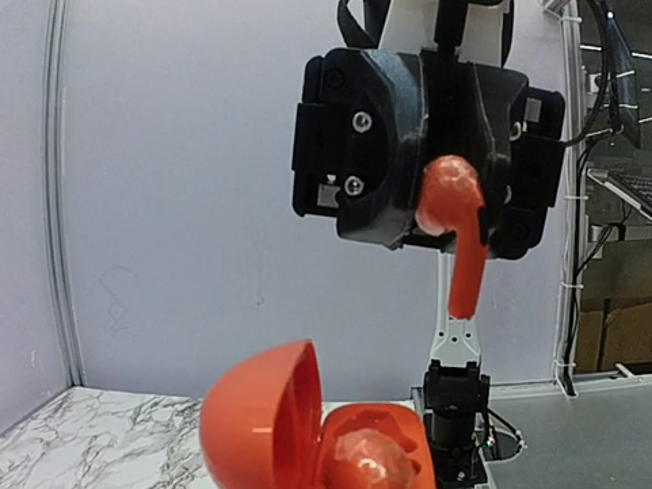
Q1. the spot at pixel [542, 111] further than 0.1 m from cam
(yes/no)
A1. yes

Q2. Can you tell how much farther the camera is from the spot at pixel [617, 176] than from the spot at pixel [483, 102]? (in m) Tell me briefly.
A2. The spot at pixel [617, 176] sits 0.55 m further back.

Q3. Work out whether the spot at pixel [636, 20] or the spot at pixel [19, 277] is the more distant one. Tell me briefly.
A3. Farther: the spot at pixel [636, 20]

